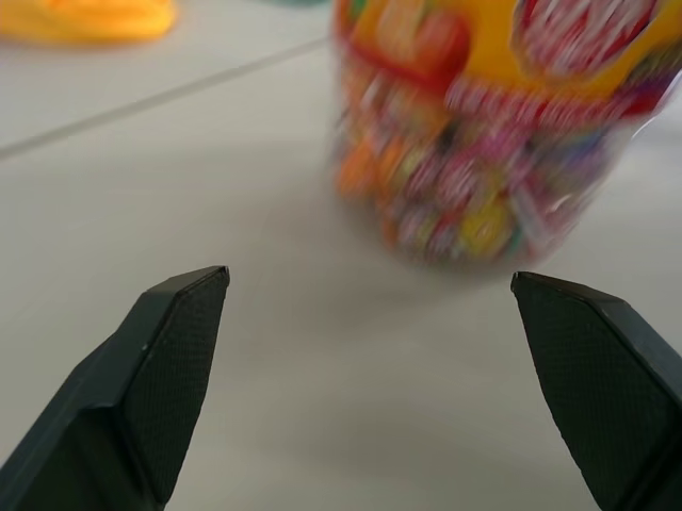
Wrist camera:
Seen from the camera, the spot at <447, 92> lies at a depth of 12.8 centimeters.
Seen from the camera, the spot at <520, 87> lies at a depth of 11.8 centimeters.
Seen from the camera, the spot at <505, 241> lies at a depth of 16.7 centimeters.
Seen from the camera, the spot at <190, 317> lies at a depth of 7.7 centimeters.
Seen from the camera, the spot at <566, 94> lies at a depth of 11.6 centimeters.
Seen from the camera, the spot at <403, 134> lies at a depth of 15.0 centimeters.
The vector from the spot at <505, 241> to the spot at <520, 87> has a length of 6.6 centimeters.
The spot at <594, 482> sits 7.0 centimeters from the camera.
